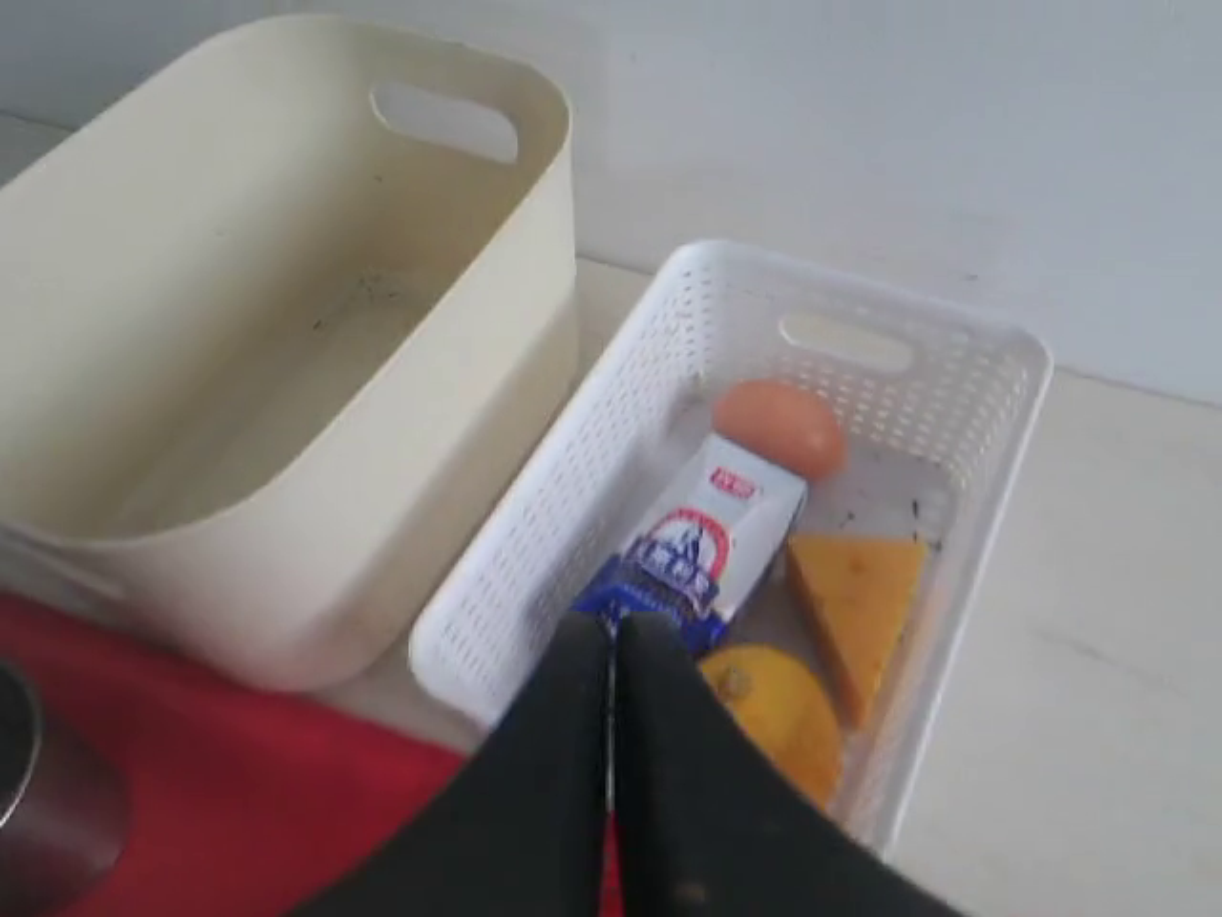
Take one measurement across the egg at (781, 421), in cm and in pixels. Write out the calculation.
True span ≈ 5.5 cm
Opposite edges: (726, 394), (845, 454)
Apparent span = √((845 - 726)² + (454 - 394)²) = 133 px
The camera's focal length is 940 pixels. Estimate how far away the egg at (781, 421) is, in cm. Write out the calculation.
Depth = focal length · true span / apparent span = 940 · 5.5 / 133 = 38.9 cm
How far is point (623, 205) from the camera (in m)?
0.473
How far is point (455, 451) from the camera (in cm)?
35.3
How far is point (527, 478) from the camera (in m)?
0.314
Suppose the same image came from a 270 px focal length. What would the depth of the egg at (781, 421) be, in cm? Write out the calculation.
Depth = focal length · true span / apparent span = 270 · 5.5 / 133 = 11.2 cm
